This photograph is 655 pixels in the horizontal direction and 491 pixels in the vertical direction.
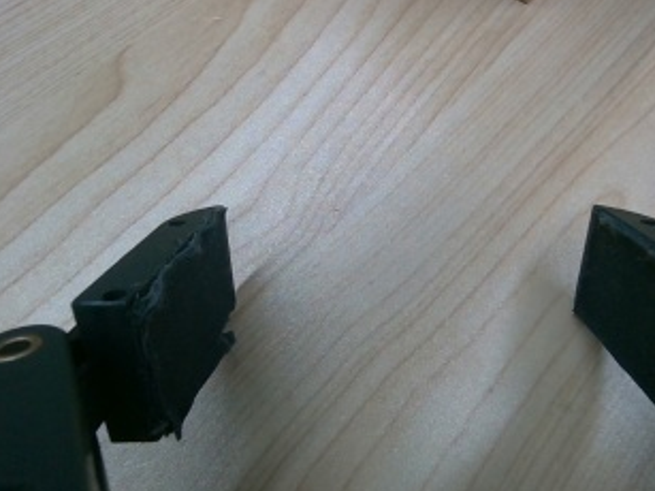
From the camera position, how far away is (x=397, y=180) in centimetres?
11.4

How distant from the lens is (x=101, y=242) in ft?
0.372

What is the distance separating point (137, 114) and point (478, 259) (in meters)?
0.097

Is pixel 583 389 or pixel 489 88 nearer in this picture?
pixel 583 389

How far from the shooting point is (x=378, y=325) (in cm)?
9.9

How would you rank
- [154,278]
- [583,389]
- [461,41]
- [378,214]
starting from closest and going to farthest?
[154,278] → [583,389] → [378,214] → [461,41]

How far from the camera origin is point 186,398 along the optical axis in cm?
7.3

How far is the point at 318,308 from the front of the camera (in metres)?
0.102

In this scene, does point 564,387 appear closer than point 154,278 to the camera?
No

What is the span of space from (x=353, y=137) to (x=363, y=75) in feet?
0.071

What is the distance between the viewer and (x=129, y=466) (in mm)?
92

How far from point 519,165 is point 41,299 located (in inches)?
4.57

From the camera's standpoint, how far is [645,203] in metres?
0.106

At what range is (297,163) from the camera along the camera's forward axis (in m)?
0.119

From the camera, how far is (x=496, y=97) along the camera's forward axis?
0.123 meters

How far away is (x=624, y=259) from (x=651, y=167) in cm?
5.8

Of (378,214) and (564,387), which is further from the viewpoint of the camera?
(378,214)

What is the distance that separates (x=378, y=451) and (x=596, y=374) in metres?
0.048

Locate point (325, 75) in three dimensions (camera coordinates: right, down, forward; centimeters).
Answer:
(0.0, -4.7, 13.0)

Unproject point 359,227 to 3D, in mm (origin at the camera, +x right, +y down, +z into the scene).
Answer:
(8, -4, 109)

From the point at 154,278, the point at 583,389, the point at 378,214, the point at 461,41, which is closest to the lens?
the point at 154,278

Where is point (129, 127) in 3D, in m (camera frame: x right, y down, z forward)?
(-0.052, -0.031, 0.127)

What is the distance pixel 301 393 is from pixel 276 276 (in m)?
0.026
